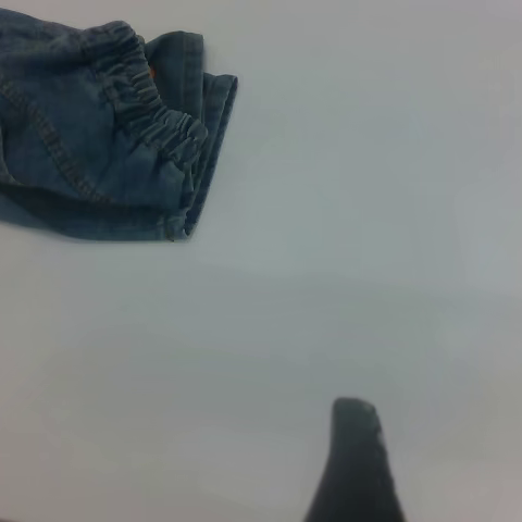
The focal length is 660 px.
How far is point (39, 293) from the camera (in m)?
0.473
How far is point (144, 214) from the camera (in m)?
0.501
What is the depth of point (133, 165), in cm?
49.2
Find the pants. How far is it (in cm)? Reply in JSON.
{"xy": [63, 131], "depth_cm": 47.7}
